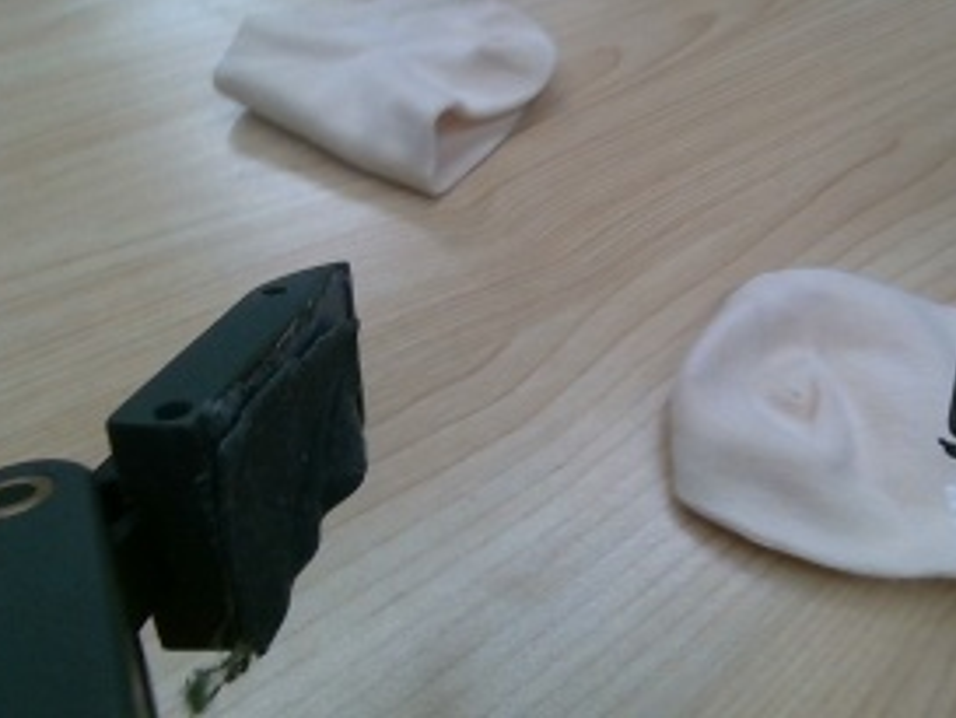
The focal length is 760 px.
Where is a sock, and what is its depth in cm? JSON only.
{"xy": [397, 78], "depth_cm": 22.6}
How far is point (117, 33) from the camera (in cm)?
26.6
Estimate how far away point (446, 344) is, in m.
0.19
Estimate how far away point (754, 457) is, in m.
0.17
